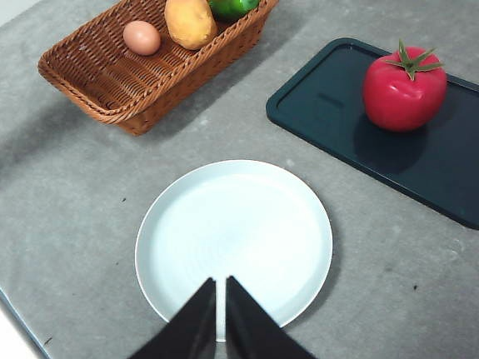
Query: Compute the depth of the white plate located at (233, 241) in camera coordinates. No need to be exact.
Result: ~37 cm
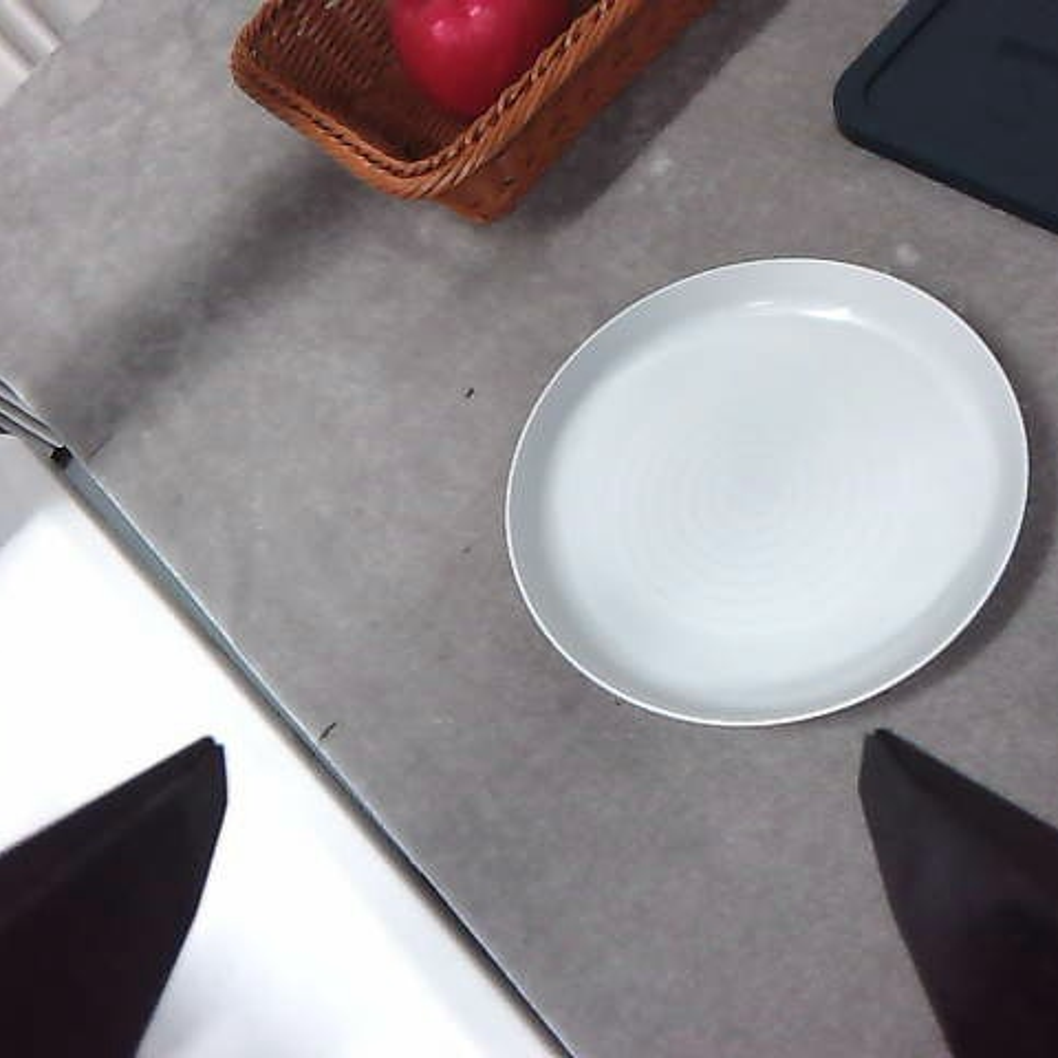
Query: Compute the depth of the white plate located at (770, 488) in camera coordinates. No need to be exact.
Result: ~37 cm
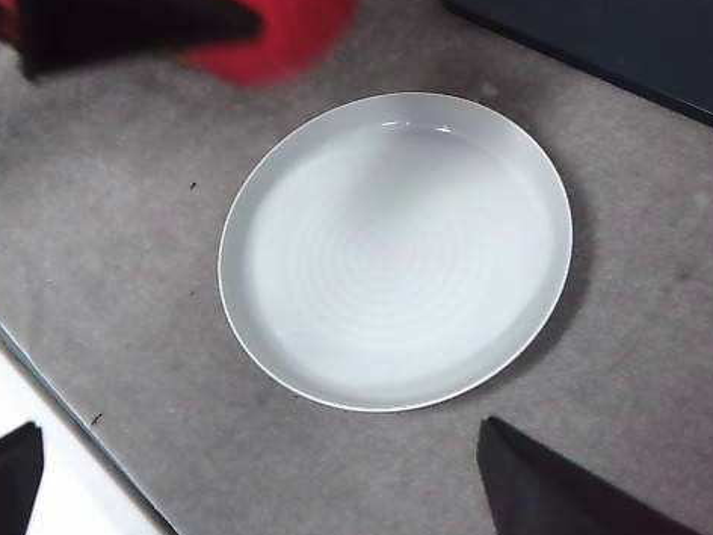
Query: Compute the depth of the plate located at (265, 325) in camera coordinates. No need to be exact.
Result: ~38 cm
